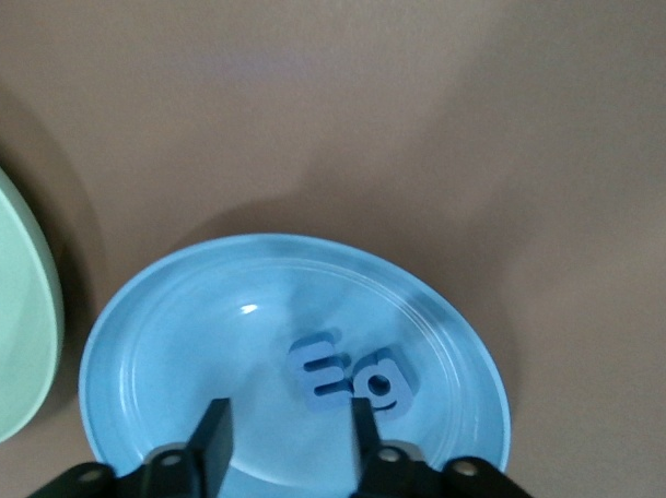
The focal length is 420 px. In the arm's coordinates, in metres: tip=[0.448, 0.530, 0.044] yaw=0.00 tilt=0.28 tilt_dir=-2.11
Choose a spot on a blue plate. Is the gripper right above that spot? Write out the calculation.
Blue plate: pixel (202, 328)
Spot straight below the gripper: (304, 370)
Gap right in the picture ≈ -0.049 m
Gap up in the picture ≈ 0.015 m
Picture right, in the arm's axes = (cos(yaw), sin(yaw)) = (cos(0.00), sin(0.00)) = (1.000, 0.000)
Picture up, in the arm's axes = (-sin(yaw), cos(yaw)) = (0.000, 1.000)
Move = gap right × picture right + gap up × picture up = -0.049 × (1.000, 0.000) + 0.015 × (0.000, 1.000) = (-0.049, 0.015) m
New position = tip + move = (0.448, 0.530) + (-0.049, 0.015) = (0.399, 0.545) m
Length of the move = √((-0.049)² + 0.015²) = 0.051 m
Lined up (within 0.02 m)? 0.051 ≥ 0.02, so no
